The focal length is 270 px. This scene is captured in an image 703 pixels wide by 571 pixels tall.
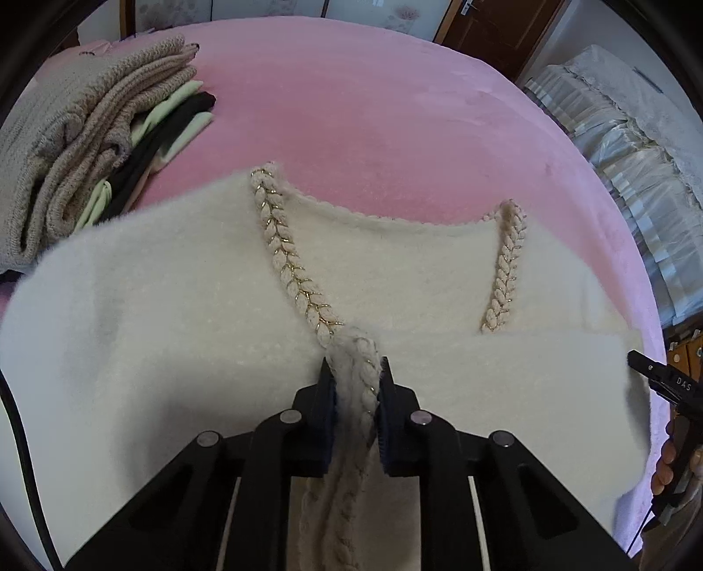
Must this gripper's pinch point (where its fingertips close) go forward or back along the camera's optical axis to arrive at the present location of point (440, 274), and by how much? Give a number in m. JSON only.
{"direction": "forward", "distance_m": 0.028}

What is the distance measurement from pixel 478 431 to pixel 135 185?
0.914ft

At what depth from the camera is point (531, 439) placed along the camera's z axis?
0.12 meters

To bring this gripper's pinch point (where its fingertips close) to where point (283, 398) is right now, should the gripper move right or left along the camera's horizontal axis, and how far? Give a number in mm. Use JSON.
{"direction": "left", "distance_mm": 29}

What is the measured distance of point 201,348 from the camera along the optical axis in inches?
4.34

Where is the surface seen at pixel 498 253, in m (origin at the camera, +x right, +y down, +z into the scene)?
(0.108, -0.033, 0.173)

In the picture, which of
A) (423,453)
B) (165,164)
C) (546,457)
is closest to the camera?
(423,453)

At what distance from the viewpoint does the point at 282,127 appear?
21.3cm

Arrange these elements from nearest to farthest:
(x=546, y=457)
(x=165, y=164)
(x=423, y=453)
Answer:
(x=423, y=453), (x=546, y=457), (x=165, y=164)

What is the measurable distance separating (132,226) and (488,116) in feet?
1.72

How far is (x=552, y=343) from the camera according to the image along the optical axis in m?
0.16

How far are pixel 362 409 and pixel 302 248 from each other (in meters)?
0.09

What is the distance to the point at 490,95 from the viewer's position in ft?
1.47

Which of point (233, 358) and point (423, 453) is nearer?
point (423, 453)

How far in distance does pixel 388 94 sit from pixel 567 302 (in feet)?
1.10

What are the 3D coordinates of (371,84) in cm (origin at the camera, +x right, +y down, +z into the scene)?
(3.1, -30.8, 30.0)

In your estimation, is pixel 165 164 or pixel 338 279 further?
pixel 165 164

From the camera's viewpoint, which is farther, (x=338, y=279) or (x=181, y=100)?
(x=181, y=100)

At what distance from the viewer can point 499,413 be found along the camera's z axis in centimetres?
12.8

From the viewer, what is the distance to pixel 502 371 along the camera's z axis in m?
0.14

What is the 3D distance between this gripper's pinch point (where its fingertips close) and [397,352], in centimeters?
2.5

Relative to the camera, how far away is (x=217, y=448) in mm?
62

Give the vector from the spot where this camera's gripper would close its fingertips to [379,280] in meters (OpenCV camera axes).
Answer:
(0.017, -0.045, 0.017)

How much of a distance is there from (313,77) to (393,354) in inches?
14.69

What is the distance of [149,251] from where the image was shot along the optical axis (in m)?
0.11

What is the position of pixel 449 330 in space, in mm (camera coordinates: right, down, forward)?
(56, 18, 144)

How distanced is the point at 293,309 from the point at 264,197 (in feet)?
0.21
